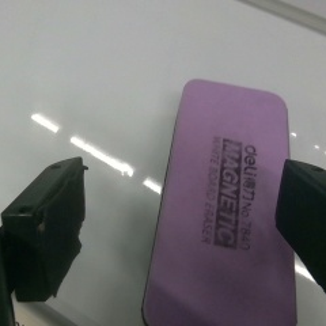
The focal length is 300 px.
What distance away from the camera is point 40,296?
0.225 feet

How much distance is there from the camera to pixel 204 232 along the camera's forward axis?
4.42 inches

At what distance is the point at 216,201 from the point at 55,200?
2.63 inches

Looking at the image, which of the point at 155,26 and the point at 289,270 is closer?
the point at 289,270

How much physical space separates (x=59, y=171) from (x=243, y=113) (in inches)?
3.61

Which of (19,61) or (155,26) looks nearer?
(19,61)

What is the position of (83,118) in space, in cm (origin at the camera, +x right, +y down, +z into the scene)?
(-4.4, -2.4, 16.2)

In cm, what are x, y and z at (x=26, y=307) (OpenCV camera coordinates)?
(-5.5, 5.9, 11.7)

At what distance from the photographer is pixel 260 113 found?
0.461 feet

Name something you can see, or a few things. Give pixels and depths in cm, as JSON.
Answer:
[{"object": "purple magnetic eraser", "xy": [231, 204], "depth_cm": 11.8}, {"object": "whiteboard", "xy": [0, 82], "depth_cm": 16.7}]

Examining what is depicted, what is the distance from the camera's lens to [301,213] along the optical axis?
0.082 m

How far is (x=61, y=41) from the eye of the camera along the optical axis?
0.609 ft

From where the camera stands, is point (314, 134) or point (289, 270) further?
point (314, 134)

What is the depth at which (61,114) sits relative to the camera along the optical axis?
0.161 metres

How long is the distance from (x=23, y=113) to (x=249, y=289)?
5.50 inches

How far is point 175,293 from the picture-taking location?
87 mm

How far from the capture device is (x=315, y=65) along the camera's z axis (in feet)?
0.654

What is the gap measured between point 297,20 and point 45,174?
21.7 cm
